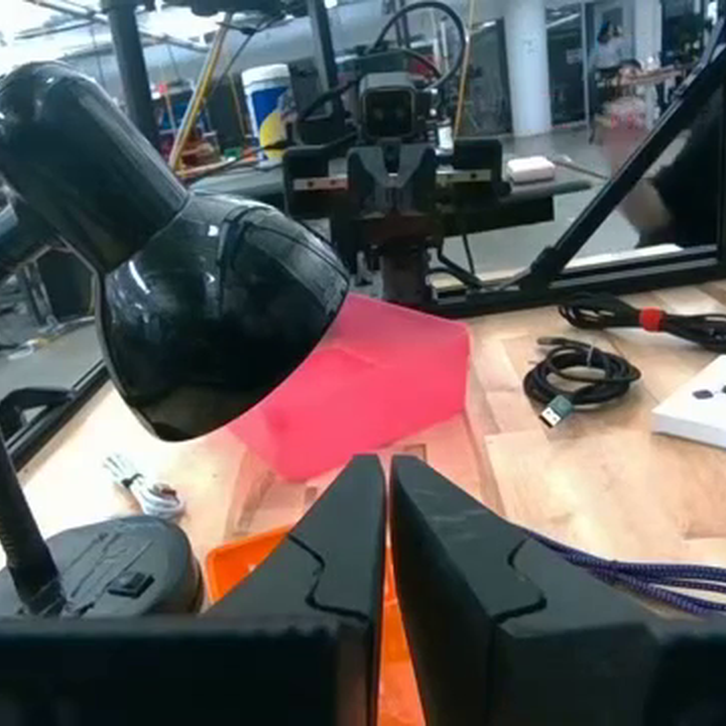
Distance the end effector must still advance to come level with the lamp near column 220, row 279? Answer in a sentence.

The axial distance from the jaws to the lamp near column 220, row 279 is 18 centimetres.

Do we move right or left to line up with the lamp near column 220, row 279? Answer in a sentence.

In the photo, the lamp near column 220, row 279 is found to the left of the gripper.

